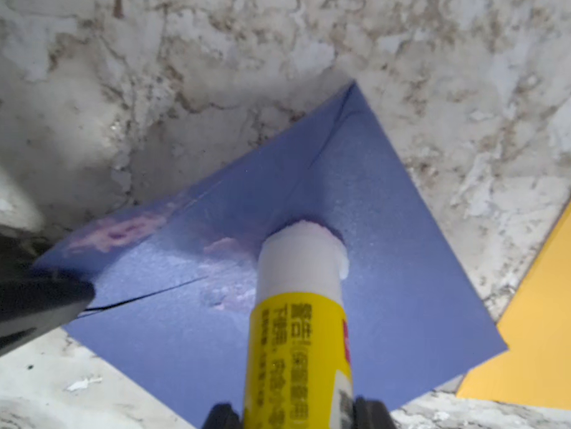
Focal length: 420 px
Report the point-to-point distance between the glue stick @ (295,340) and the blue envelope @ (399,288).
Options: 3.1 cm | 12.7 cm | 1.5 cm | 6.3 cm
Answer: 6.3 cm
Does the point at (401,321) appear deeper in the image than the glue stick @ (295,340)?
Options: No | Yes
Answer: Yes
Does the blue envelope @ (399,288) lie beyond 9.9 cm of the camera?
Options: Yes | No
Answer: Yes
